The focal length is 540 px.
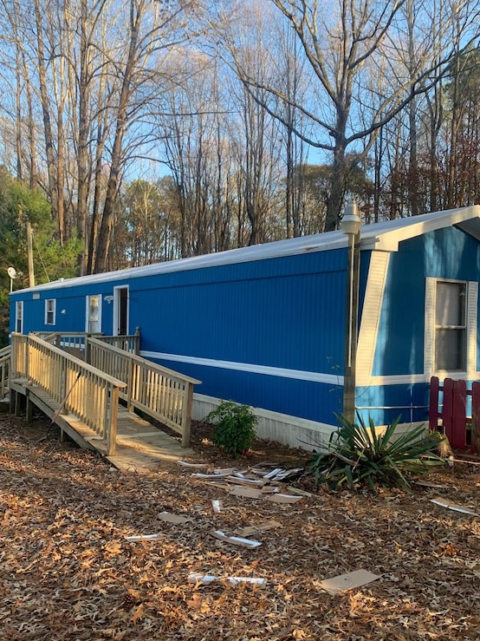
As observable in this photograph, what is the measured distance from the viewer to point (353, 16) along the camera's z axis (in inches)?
764

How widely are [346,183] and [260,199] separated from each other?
29.2 feet

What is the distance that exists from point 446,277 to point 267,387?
3.00 m

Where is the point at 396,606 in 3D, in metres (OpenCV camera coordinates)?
(0.92, 1.68, 3.15)

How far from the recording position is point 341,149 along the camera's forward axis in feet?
68.4

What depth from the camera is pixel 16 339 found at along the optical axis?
11081mm

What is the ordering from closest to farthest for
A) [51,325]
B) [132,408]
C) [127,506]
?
[127,506] < [132,408] < [51,325]

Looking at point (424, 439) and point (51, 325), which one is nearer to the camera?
point (424, 439)

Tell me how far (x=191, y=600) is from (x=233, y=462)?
359cm

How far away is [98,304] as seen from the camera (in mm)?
14080

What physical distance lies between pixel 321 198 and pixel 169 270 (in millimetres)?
18425

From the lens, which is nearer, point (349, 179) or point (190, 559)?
point (190, 559)

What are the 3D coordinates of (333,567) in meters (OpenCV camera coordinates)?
(0.65, 1.72, 3.75)

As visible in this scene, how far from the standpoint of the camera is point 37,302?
18233 millimetres

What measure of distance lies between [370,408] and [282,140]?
2466 centimetres

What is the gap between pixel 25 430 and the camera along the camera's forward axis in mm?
9522

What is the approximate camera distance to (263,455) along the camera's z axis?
7.26 meters

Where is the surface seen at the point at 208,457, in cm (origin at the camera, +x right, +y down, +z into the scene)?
(-41, 179, 707)

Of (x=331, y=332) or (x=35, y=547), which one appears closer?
(x=35, y=547)

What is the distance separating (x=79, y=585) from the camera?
3505 mm

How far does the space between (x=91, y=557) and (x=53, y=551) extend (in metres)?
0.36

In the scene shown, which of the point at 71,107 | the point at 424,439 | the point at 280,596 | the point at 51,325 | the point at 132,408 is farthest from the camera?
the point at 71,107

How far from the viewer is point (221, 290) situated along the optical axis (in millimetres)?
9389
